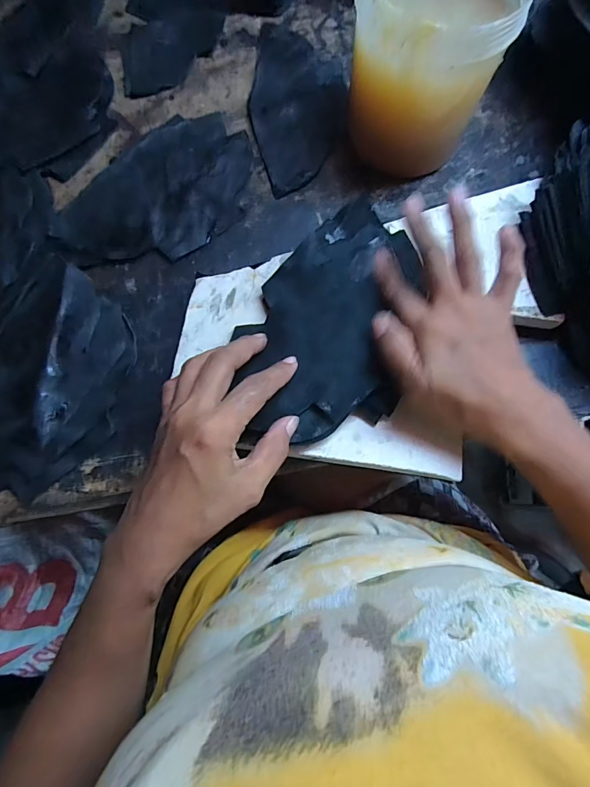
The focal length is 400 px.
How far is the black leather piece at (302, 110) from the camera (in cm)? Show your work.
Endpoints: (305, 38), (277, 198)
Real size ≈ 16.0 cm
Size in the image = √((305 − 277)² + (198 − 38)²) = 162 px
Depth = focal length × real size / size in the image = 400 × 16.0 / 162 = 39.5 cm
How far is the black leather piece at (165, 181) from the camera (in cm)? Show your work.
Endpoints: (77, 265), (246, 133)
Real size ≈ 19.6 cm
Size in the image = √((246 − 77)² + (265 − 133)²) = 214 px
Depth = focal length × real size / size in the image = 400 × 19.6 / 214 = 36.6 cm
